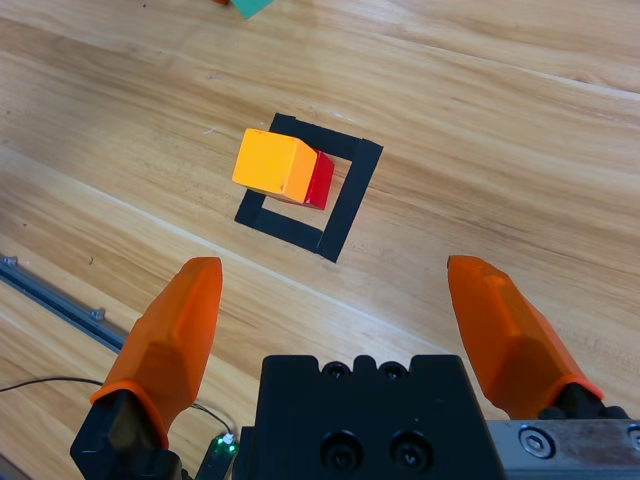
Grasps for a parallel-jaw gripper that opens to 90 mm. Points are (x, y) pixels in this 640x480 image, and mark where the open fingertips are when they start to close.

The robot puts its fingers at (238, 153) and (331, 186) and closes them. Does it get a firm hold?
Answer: Yes

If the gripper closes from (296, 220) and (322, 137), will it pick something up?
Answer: Yes

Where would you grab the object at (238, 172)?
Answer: [[271, 217], [296, 128]]

